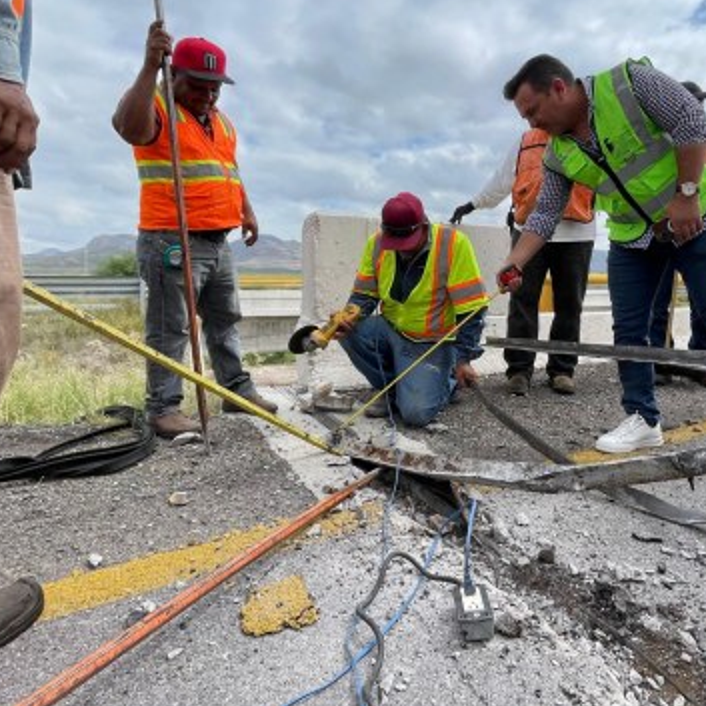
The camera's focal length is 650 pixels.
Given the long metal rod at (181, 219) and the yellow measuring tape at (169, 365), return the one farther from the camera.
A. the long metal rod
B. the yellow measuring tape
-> A
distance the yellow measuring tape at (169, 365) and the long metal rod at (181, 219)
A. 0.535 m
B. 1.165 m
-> B
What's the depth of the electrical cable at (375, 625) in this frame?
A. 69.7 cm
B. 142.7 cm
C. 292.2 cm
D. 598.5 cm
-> B
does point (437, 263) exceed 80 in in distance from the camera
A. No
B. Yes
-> B
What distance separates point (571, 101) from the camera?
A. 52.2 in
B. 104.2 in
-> B
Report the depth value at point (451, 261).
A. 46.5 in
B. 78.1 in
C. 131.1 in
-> C
